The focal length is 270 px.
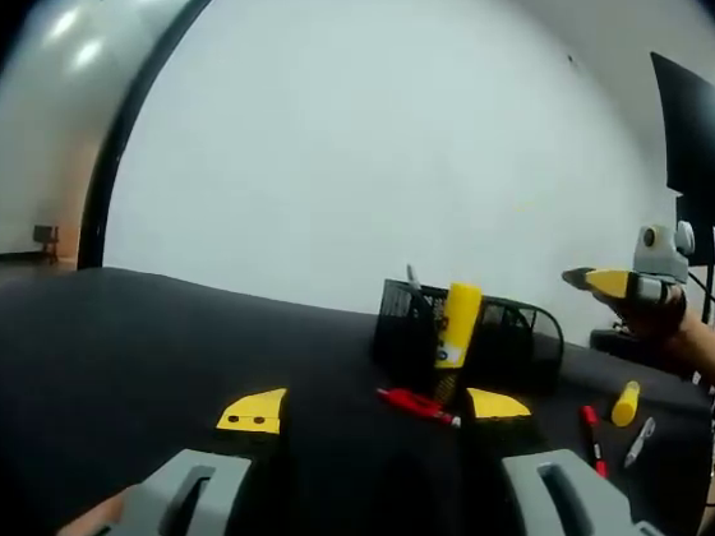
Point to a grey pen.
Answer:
(640, 442)

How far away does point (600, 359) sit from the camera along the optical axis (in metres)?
0.406

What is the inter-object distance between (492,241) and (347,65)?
2.111ft

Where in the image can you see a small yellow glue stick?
[624, 403]

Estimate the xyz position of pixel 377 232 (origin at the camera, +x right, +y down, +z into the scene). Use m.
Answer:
(0.046, -0.082, 0.630)

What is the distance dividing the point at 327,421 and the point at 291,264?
0.446m

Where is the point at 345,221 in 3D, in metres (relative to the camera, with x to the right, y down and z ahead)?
(-0.028, -0.105, 0.607)

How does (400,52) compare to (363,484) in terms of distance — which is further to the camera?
(400,52)

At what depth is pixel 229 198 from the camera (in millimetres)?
532

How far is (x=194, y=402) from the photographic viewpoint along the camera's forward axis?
0.483 feet

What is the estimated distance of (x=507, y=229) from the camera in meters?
0.741

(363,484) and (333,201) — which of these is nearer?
(363,484)

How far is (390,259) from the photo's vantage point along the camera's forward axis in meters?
0.645

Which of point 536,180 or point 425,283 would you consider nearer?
point 425,283

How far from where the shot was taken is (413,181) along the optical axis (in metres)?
0.644

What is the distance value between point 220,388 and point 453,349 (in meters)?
0.194

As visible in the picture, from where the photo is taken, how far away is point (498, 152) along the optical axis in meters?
0.713

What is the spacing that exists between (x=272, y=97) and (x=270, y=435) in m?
0.672

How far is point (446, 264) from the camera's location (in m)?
0.690
